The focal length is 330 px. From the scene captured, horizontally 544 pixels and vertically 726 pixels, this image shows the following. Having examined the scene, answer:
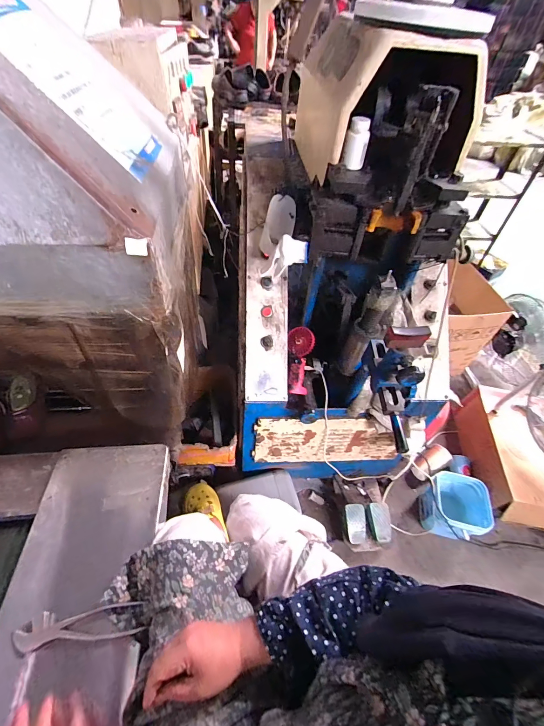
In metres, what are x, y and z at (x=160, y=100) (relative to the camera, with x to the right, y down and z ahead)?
(-0.262, -0.617, 0.777)

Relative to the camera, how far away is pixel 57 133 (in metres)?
0.448

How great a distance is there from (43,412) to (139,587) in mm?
516

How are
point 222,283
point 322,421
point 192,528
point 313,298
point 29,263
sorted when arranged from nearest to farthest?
point 29,263, point 192,528, point 313,298, point 322,421, point 222,283

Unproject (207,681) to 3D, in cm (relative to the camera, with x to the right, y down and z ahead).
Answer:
(-7.9, 39.5, 41.0)

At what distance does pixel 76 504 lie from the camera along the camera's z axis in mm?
611

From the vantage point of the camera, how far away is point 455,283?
5.008ft

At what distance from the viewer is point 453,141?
0.726 m

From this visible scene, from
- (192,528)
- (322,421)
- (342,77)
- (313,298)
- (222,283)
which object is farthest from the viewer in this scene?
(222,283)

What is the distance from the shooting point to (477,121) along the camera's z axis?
2.232ft

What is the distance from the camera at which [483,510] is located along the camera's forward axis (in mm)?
1365

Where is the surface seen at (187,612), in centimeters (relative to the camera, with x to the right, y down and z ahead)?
(-12.4, 36.8, 48.8)

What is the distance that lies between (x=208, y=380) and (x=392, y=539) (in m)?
0.999

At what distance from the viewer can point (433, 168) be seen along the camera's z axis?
2.523 ft

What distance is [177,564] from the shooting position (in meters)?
0.523

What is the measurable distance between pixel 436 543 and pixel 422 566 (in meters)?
0.119

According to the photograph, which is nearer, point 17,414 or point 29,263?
point 29,263

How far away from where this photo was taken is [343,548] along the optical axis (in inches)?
52.27

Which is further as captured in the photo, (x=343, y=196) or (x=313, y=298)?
(x=313, y=298)

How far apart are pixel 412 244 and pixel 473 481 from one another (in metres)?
1.093

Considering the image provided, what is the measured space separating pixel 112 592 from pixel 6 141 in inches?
26.47

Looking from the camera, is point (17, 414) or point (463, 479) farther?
point (463, 479)

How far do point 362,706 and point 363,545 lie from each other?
1.144 meters
